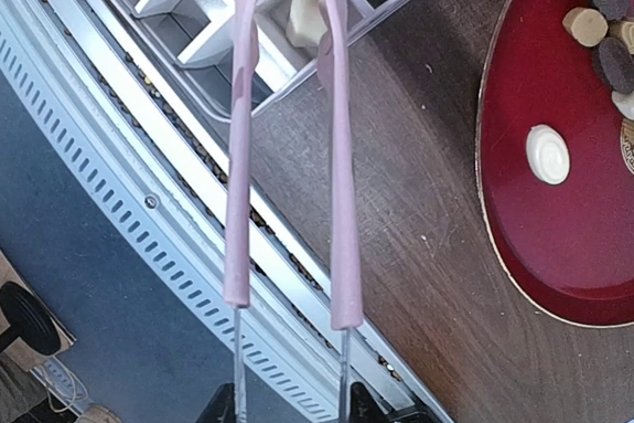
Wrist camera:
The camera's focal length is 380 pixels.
| the round red plate at (563,239) ahead of fingertips along the approach axis | 12.4 cm |
| lateral correction for the round red plate at (563,239) | 19.6 cm to the right |
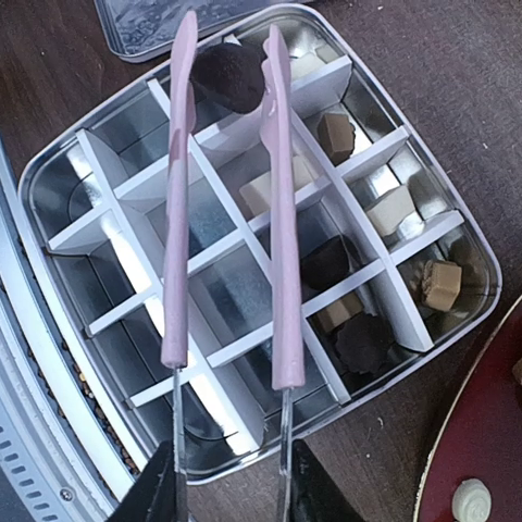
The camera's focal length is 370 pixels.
| the compartmented tin at (81,220) ahead of fingertips along the approach axis | 9.9 cm |
| lateral correction for the chocolate at (365,337) | 6.4 cm to the right |
